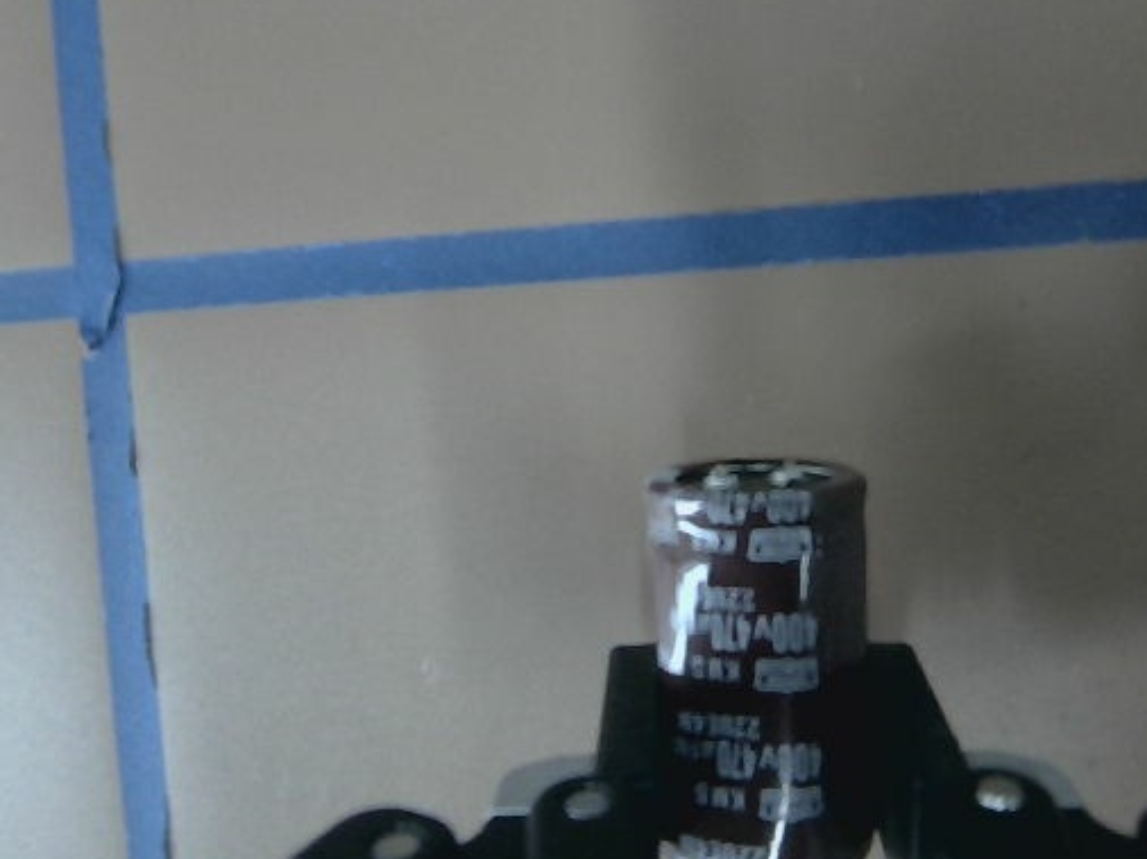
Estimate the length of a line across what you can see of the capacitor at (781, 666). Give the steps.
Physical size ≈ 2.7 cm
Opposite edges: (658, 670), (862, 664)
Size in the image = √((862 - 658)² + (670 - 664)²) = 204 px
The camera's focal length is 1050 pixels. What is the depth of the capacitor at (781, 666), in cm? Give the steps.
Depth = focal length × physical size / size in the image = 1050 × 2.7 / 204 = 13.9 cm
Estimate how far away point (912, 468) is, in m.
0.175
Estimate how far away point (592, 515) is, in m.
0.184
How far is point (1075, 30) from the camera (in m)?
0.168
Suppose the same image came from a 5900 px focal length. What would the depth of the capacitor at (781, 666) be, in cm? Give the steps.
Depth = focal length × physical size / size in the image = 5900 × 2.7 / 204 = 78.1 cm
